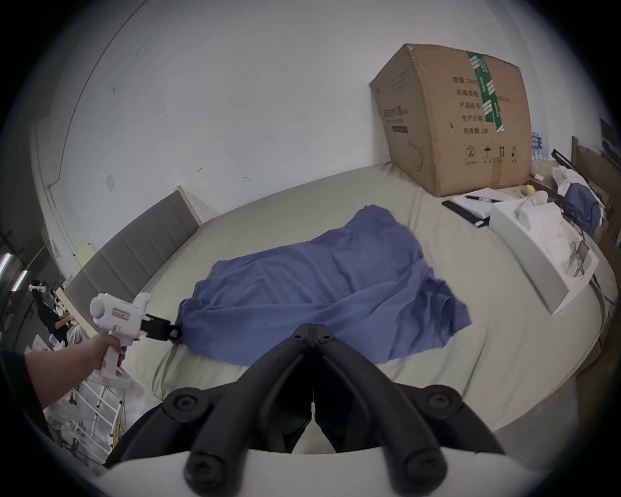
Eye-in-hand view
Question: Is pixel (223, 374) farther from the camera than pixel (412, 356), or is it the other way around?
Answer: Pixel (223, 374).

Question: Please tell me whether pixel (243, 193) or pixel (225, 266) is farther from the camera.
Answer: Pixel (243, 193).

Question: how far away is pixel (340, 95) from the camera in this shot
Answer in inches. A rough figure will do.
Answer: 31 inches.

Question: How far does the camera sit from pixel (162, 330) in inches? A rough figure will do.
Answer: 12 inches.

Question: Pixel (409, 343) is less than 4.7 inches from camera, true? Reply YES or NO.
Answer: NO.

